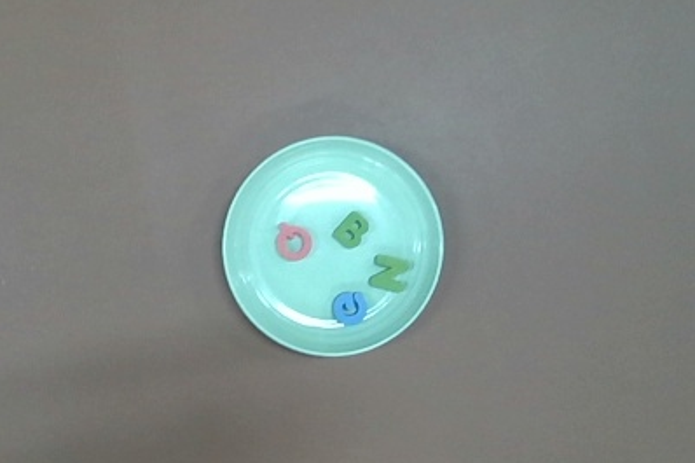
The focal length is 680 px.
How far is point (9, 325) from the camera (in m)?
0.654
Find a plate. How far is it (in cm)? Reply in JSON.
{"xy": [332, 231], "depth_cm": 62.8}
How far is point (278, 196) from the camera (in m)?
0.628
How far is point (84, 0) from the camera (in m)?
0.626
